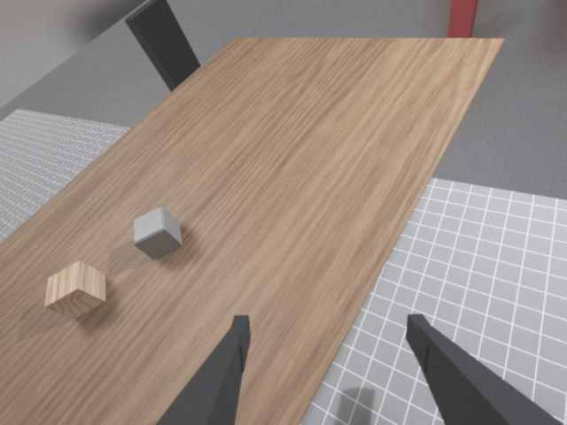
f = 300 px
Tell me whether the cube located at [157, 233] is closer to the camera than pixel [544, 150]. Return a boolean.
true
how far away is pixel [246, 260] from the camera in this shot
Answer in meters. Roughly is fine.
roughly 0.23 m
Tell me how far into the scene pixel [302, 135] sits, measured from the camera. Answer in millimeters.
roughly 305 mm
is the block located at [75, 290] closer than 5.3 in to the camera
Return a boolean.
false
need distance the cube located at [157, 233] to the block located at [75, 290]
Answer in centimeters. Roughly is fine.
roughly 7 cm
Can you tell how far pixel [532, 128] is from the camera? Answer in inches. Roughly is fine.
roughly 46 in
